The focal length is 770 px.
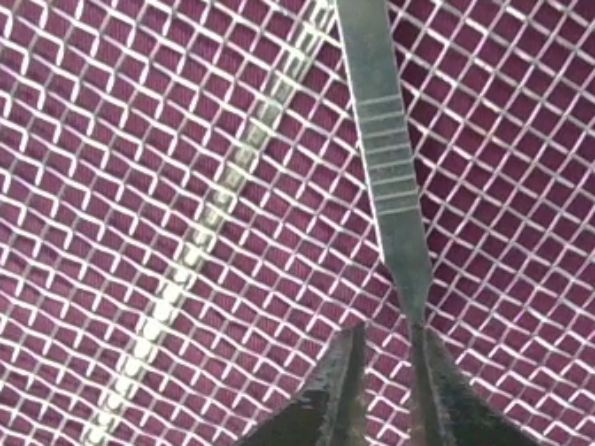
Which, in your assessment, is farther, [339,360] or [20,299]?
[20,299]

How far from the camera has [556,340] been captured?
15.2 centimetres

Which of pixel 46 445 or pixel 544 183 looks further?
pixel 46 445

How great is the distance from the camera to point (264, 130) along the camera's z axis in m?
0.15

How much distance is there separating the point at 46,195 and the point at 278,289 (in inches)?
1.94

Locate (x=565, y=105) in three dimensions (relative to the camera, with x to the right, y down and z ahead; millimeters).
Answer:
(50, -22, 139)

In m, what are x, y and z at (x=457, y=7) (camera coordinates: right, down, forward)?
(0.029, -0.039, 0.136)

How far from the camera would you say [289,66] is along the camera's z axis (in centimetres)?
14.5

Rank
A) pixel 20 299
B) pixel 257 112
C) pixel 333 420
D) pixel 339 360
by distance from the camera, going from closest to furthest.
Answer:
pixel 333 420 < pixel 339 360 < pixel 257 112 < pixel 20 299

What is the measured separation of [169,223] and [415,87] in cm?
5.6

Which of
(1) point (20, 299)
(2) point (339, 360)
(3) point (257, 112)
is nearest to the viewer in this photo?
(2) point (339, 360)

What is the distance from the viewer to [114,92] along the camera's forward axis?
152 millimetres

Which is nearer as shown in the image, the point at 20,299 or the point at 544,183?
the point at 544,183

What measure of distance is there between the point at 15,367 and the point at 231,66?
0.08 metres

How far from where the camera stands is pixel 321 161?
0.15 m

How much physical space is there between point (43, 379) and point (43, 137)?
0.05m

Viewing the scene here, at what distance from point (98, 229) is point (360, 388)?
69 mm

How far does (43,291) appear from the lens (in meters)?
0.17

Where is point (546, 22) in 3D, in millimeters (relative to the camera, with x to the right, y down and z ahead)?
(45, -36, 135)

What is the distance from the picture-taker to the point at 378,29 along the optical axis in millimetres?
138

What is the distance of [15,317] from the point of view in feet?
0.56

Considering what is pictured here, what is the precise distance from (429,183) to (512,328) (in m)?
0.04

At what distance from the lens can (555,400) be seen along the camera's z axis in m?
0.10
